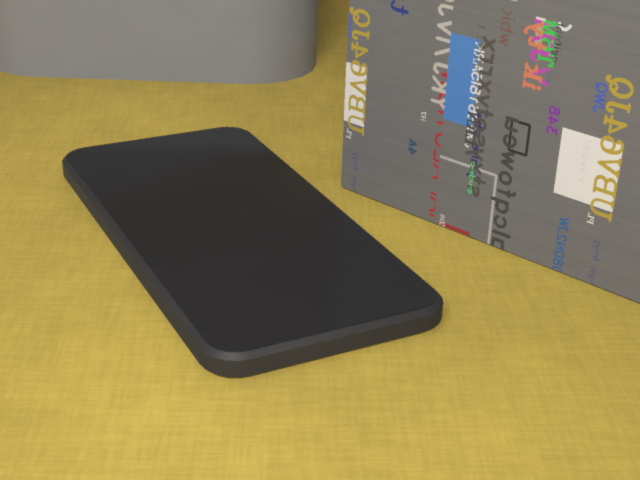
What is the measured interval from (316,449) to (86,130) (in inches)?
8.65

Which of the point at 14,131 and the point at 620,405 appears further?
the point at 14,131

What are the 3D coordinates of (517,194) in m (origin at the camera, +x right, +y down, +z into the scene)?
(0.062, -0.014, 0.346)

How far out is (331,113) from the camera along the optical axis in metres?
0.465

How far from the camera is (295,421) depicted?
0.272 meters

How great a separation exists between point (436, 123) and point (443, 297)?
6.2cm

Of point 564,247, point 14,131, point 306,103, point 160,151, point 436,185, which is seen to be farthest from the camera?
point 306,103

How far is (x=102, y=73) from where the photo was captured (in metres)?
0.493

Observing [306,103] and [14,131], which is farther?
[306,103]

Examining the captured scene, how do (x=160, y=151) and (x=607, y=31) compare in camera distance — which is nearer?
(x=607, y=31)

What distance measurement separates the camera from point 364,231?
34.9 cm

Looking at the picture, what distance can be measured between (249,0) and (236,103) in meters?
0.046

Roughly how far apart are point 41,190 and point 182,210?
6.1 centimetres

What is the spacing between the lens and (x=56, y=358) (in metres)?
0.294

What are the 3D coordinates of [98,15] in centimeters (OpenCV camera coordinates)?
(-9.6, -9.8, 48.1)

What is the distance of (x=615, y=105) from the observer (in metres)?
0.313

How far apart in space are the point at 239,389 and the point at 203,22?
24.1cm

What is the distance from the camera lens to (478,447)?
26.6 centimetres

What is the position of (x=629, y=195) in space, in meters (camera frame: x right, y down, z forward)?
(0.090, -0.013, 0.320)

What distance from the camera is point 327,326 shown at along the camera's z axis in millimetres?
297

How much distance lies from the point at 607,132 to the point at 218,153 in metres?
0.146

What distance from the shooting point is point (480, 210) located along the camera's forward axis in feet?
1.174

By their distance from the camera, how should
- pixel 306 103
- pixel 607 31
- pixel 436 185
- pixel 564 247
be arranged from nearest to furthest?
pixel 607 31 < pixel 564 247 < pixel 436 185 < pixel 306 103
